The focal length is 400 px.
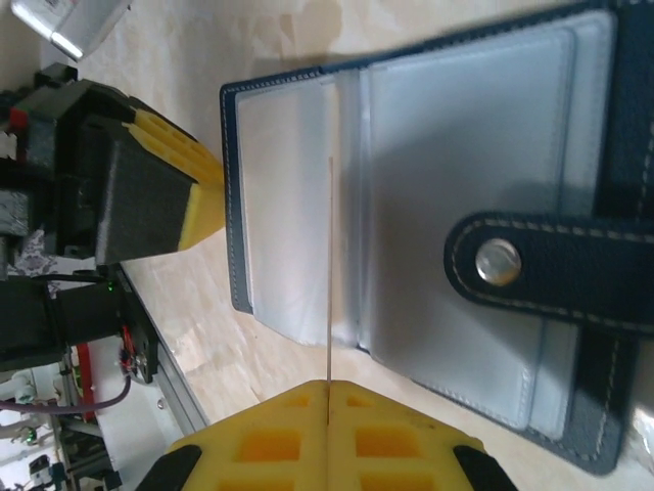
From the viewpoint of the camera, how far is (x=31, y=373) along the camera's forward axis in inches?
47.52

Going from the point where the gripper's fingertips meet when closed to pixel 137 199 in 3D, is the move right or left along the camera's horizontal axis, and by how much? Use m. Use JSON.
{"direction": "left", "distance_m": 0.081}

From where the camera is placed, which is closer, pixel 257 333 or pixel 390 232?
pixel 390 232

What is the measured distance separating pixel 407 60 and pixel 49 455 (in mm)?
4264

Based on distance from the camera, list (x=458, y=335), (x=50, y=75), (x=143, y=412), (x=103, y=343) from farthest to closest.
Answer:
(x=103, y=343)
(x=143, y=412)
(x=50, y=75)
(x=458, y=335)

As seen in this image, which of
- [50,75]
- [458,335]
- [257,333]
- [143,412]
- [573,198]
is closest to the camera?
[573,198]

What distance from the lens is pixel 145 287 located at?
0.398 meters

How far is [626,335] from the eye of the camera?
7.6cm

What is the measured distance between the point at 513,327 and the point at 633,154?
0.151 ft

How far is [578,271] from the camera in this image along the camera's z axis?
80 mm

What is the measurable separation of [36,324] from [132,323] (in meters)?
0.085

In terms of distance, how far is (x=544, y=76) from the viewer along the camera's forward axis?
0.086 meters

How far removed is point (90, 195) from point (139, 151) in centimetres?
3.0

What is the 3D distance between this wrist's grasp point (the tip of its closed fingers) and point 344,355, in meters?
0.075

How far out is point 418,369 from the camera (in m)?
0.125

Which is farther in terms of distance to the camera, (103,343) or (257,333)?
(103,343)

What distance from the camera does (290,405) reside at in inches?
3.06

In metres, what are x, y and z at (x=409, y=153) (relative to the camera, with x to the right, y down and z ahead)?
(0.024, -0.028, 0.115)

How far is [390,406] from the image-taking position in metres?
0.076

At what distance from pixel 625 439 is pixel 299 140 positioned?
12.6 cm

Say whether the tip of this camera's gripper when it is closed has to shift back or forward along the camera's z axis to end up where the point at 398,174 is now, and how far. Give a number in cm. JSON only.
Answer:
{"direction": "forward", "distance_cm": 2.7}

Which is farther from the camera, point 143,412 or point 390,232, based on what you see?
point 143,412

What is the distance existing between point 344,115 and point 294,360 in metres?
0.122

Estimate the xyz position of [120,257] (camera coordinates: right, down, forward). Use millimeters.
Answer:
(-94, 3, 181)

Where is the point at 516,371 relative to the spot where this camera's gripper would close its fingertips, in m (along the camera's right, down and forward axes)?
(0.048, -0.004, 0.009)

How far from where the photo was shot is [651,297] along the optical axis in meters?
0.072

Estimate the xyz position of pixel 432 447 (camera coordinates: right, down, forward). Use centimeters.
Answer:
(1.7, 3.1, 6.3)
